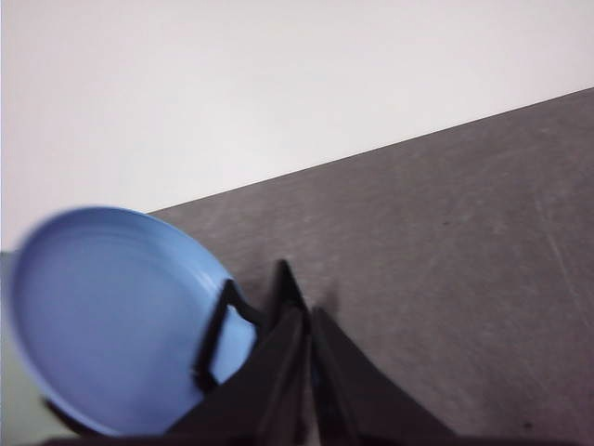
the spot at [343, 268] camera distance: 454 mm
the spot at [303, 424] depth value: 300 mm
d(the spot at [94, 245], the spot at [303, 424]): 212 mm
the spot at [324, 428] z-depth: 99 mm
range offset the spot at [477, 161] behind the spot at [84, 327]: 272 mm
